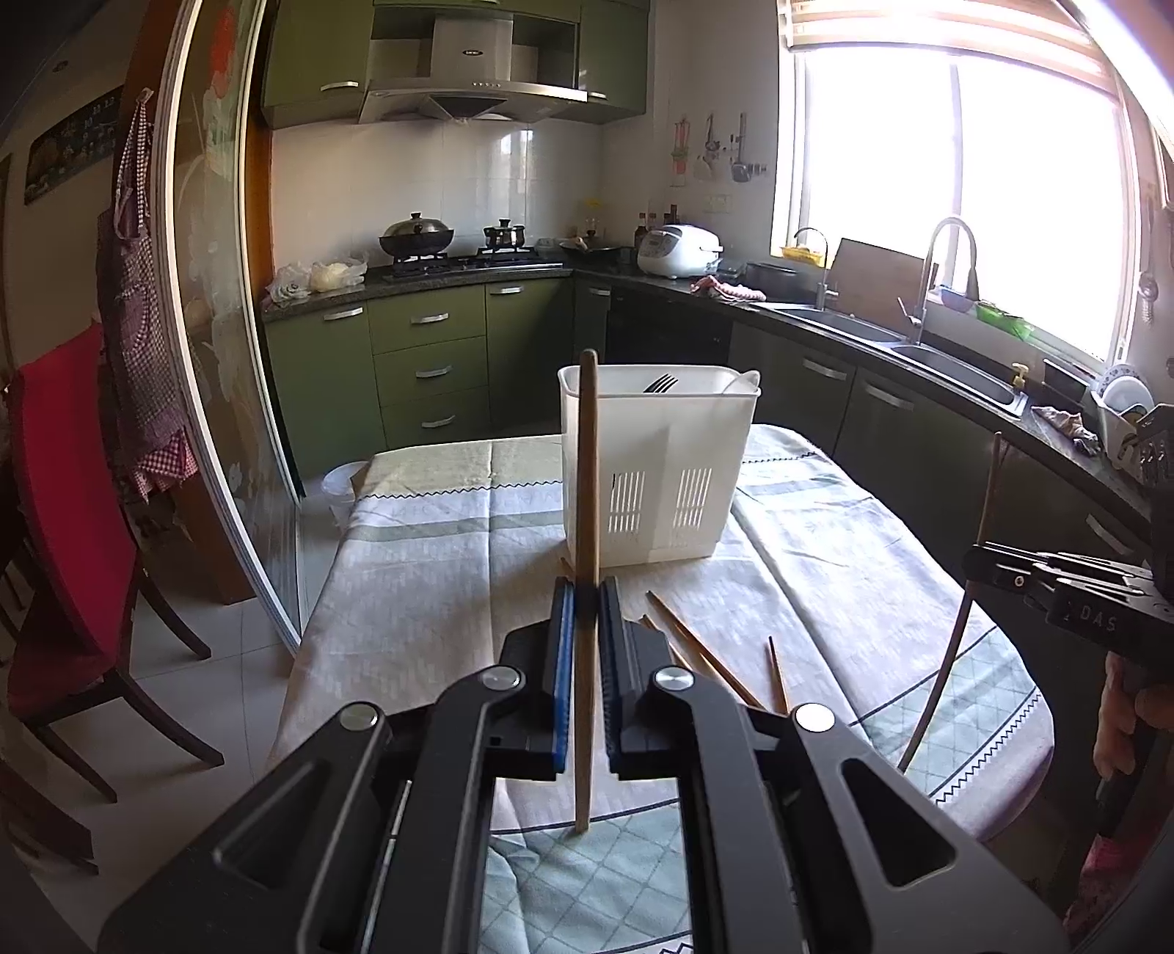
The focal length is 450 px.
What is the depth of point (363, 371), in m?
1.54
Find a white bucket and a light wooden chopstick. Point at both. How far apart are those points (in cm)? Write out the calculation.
White bucket: at (670, 452), depth ≈ 32.0 cm
Light wooden chopstick: at (690, 637), depth ≈ 31.1 cm
Gap in the image plane ≈ 13.6 cm
Depth gap = 32.0 - 31.1 = 0.9 cm
Total distance = sqrt(gap in the image plane^2 + depth gap^2) = sqrt(13.6^2 + 0.9^2) = 13.6 cm
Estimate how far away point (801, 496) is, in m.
0.48
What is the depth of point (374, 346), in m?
1.52
